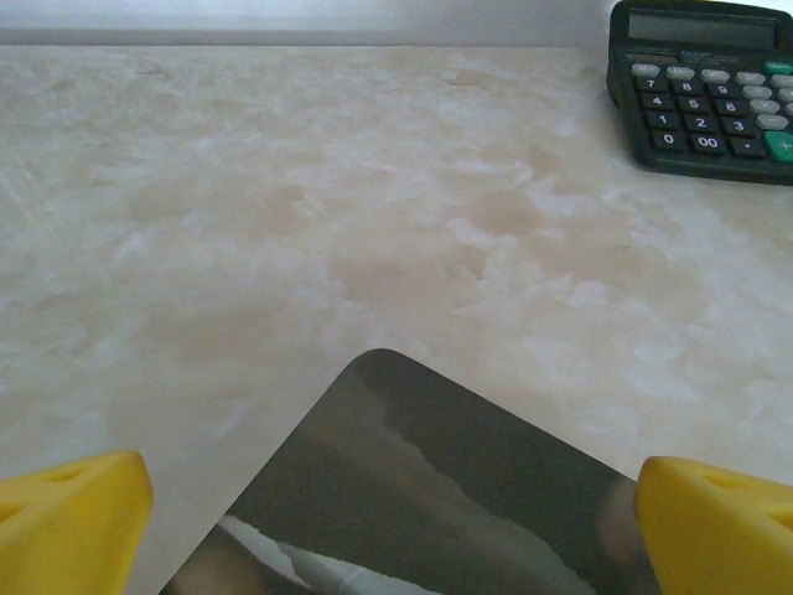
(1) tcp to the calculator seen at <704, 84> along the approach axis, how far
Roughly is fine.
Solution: 26 centimeters more.
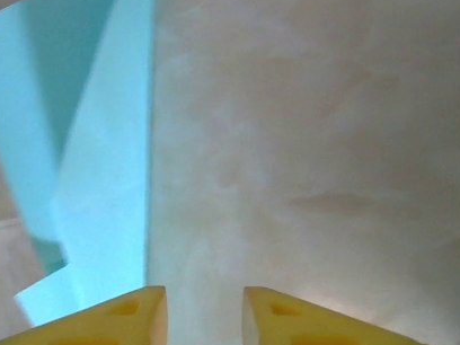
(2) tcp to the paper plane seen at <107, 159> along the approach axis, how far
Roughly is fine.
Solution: 8 centimeters more.
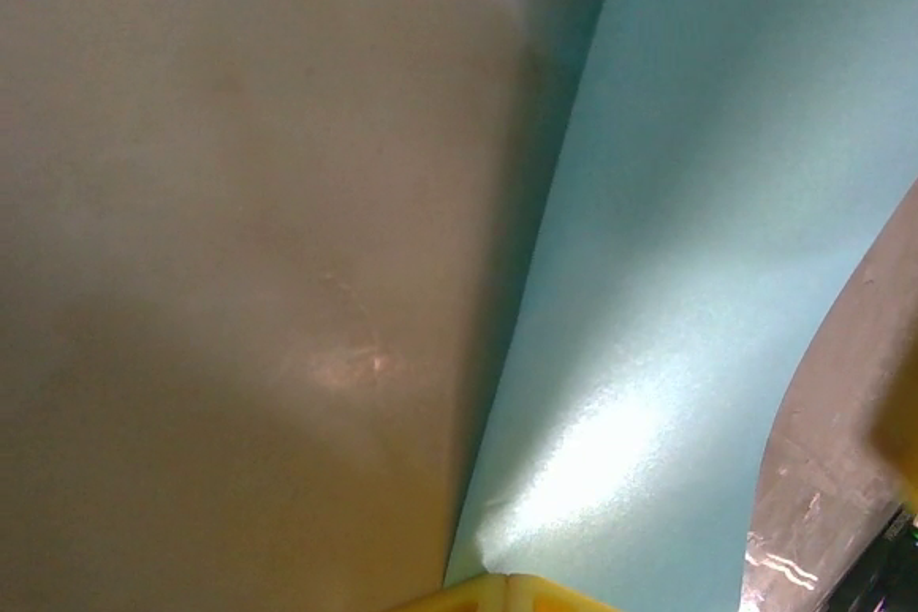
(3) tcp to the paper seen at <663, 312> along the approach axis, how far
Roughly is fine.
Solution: 2 centimeters more.
